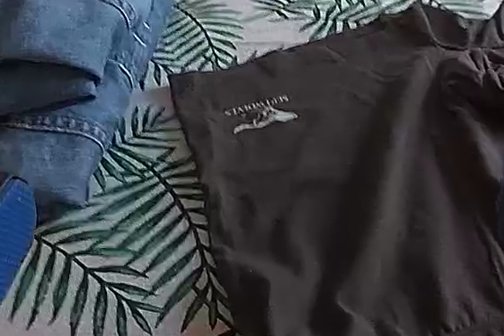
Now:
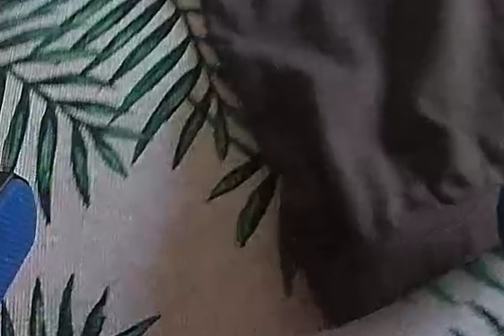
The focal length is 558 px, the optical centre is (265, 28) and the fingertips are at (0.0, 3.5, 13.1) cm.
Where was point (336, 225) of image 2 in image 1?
out of view
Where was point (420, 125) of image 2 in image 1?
[335, 312]
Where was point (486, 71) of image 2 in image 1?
[392, 274]
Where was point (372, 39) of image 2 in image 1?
[316, 252]
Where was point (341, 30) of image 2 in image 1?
[297, 245]
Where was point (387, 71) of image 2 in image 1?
[322, 275]
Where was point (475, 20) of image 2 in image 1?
[393, 237]
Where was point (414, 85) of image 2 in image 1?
[337, 285]
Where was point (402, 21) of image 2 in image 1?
[339, 237]
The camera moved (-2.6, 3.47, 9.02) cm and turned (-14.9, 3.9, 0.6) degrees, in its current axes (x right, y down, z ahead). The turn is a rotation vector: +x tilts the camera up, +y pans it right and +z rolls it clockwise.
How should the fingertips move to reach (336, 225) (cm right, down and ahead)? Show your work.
Match in image 1: out of view, so can't triangulate
Depth ≈ 12.3 cm
Right of the camera ≈ 1.6 cm
Down from the camera ≈ 4.6 cm
From the fingertips = (right, down, depth) - fingertips = (1.6, 4.6, 12.3) - (0.0, 3.5, 13.1) = (1.6, 1.1, -0.8) cm
Between the fingers? yes
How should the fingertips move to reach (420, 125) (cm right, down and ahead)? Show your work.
Match in image 1: (335, 312)
Lens distortion: large, but it mostly cancels out here
With the camera's turn undone = (335, 312) rotated by (14.9, -3.9, -0.6) degrees = (294, 146)
Parallax in x = 294 - 420 = -126 px
Pixels from centre = 294 - 265 = 29 px
Depth = (focal length × move right - pixels from centre × move ahead) / parallax = (558 × (-2.6) - 29 × 9.02) / (-126) = (-1450.8 - 261.58) / (-126) = -1712.38 / (-126) = 13.6 cm
Right of the camera ≈ 3.9 cm
Down from the camera ≈ 2.5 cm
From the fingertips = (right, down, depth) - fingertips = (3.9, 2.5, 13.6) - (0.0, 3.5, 13.1) = (3.9, -1.0, 0.5) cm
Between the fingers? maybe
